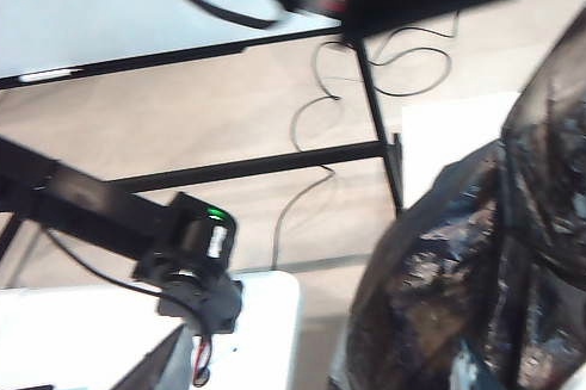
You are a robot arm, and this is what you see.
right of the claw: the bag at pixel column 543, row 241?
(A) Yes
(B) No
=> (A) Yes
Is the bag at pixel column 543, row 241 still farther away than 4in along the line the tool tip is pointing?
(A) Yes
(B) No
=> (A) Yes
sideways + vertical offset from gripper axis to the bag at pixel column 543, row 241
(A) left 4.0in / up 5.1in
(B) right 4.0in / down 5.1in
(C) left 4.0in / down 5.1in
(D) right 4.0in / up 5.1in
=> (B) right 4.0in / down 5.1in
